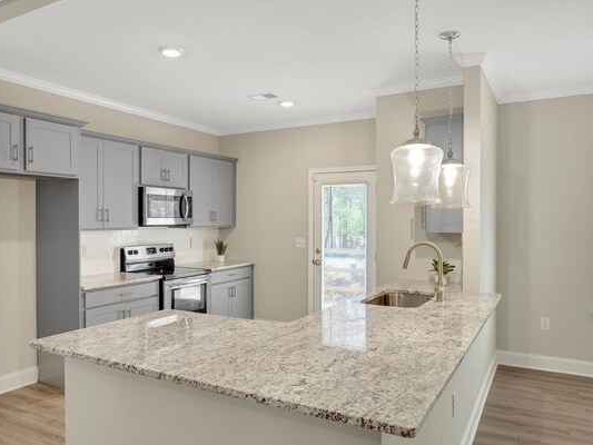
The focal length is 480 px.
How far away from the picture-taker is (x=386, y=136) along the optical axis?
180 inches

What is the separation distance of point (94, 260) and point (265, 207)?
2.22m

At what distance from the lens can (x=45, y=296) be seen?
4.09 m

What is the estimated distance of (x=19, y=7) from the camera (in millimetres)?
2466

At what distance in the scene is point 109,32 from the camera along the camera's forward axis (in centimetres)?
309

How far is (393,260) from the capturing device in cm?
452

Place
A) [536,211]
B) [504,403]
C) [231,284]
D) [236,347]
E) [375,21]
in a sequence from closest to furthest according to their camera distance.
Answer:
[236,347]
[375,21]
[504,403]
[536,211]
[231,284]

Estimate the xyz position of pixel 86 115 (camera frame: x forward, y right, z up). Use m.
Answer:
(4.61, -2.07, 1.06)

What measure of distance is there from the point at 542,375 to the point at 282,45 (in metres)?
3.71

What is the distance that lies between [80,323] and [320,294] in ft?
8.88

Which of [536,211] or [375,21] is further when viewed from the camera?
[536,211]

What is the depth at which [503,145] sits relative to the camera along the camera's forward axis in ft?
15.7

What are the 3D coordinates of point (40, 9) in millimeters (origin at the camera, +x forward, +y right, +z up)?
(2756, -1515, 1262)

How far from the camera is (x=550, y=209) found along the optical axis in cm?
463

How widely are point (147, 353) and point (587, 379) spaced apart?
13.7 feet

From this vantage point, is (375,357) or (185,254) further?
(185,254)

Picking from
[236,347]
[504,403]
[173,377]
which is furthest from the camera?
[504,403]

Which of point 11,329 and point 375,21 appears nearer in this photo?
point 375,21

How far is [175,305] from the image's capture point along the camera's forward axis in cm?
476

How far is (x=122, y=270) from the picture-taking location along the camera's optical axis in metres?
4.85

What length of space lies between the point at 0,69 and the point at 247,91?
2.09m

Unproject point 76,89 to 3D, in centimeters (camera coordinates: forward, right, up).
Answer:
(439, -207, 125)

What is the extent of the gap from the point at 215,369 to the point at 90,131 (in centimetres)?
324
